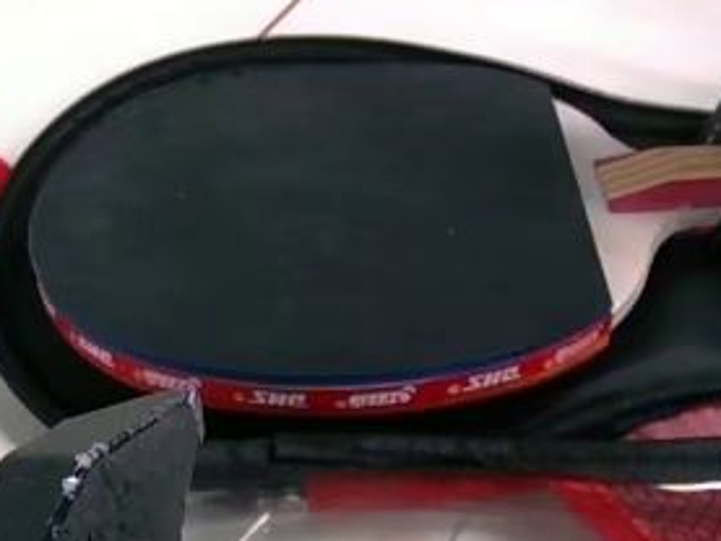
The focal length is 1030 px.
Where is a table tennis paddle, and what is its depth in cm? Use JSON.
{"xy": [324, 240], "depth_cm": 25.8}
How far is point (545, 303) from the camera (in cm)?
24.5
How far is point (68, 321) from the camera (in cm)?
24.1
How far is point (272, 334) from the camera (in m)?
0.237
